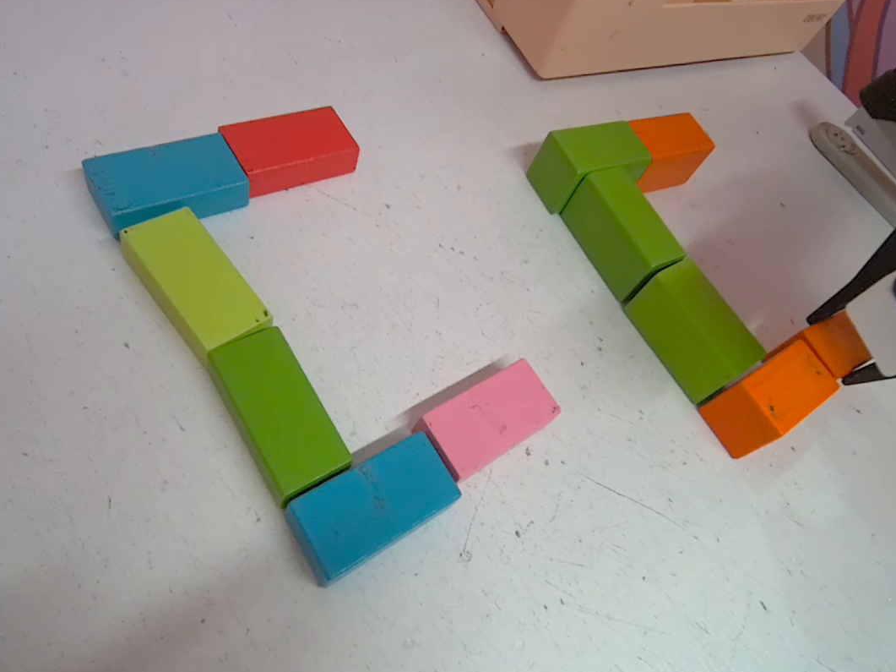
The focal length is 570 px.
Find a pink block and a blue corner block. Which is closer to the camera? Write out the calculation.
Pink block: pixel (493, 415), depth ≈ 23.5 cm
Blue corner block: pixel (375, 503), depth ≈ 20.4 cm
Comparison: 20.4 < 23.5
Closer to the camera: blue corner block
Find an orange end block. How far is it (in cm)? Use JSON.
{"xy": [831, 338], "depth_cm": 29.4}
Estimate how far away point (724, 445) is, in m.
0.287
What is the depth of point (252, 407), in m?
0.208
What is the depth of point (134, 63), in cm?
28.1
